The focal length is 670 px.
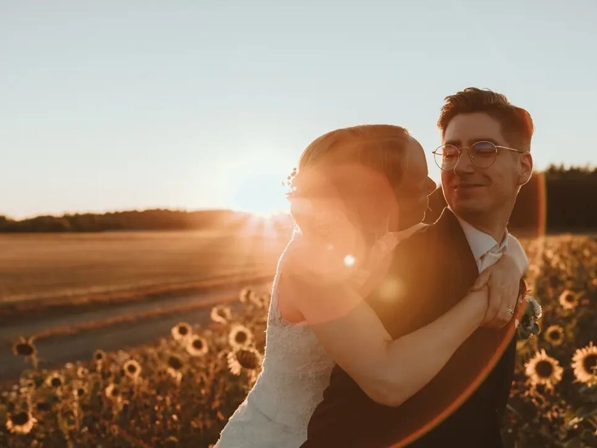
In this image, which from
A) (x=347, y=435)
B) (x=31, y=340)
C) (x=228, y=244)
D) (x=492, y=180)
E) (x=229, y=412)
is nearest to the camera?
(x=347, y=435)

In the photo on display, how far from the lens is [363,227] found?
7.55 ft

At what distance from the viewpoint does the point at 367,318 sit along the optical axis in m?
2.01

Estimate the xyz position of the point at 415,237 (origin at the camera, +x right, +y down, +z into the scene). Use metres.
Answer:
(0.42, 0.05, 2.39)

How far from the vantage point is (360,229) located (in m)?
2.30

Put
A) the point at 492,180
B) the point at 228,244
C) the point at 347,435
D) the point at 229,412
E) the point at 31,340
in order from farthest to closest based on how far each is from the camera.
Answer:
the point at 228,244
the point at 31,340
the point at 229,412
the point at 492,180
the point at 347,435

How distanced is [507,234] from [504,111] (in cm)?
60

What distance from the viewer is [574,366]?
490 cm

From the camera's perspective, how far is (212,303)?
59.1 feet

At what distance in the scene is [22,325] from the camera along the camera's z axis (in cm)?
1432

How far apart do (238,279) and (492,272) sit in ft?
78.4

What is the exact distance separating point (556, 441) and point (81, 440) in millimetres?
3279

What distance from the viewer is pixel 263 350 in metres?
6.04

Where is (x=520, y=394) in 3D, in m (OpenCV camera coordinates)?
(1.87, 1.43, 5.62)

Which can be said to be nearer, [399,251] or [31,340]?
[399,251]

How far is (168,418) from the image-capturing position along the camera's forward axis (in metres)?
5.37

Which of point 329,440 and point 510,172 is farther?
point 510,172

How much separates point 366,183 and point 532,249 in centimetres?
2328

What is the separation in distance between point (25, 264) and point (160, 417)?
28947mm

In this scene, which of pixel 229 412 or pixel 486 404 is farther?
pixel 229 412

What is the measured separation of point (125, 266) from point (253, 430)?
3210 centimetres

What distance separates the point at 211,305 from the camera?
1758 cm

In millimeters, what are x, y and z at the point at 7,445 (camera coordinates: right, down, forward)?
(-2219, 1687, 5142)
